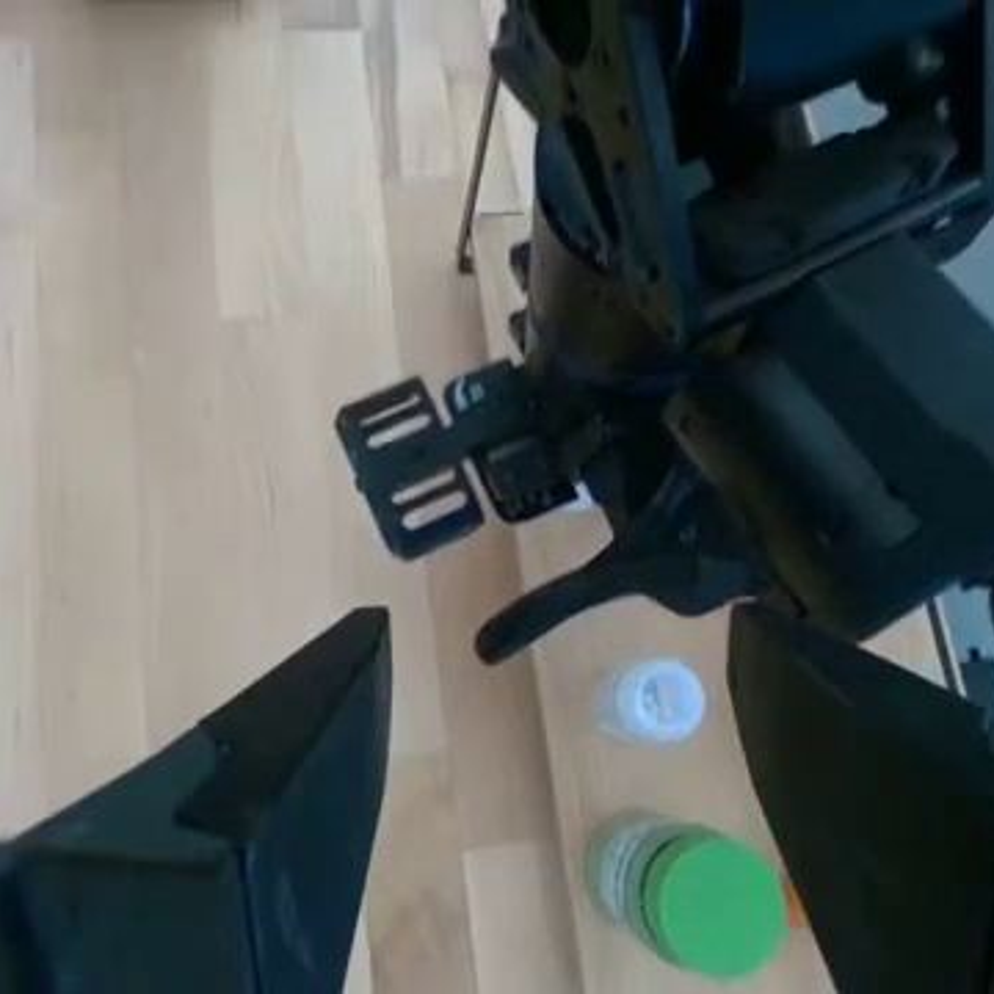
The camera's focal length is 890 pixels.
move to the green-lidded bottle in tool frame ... Right 7 centimeters, down 18 centimeters, forward 14 centimeters.
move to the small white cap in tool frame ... Right 6 centimeters, down 15 centimeters, forward 21 centimeters.
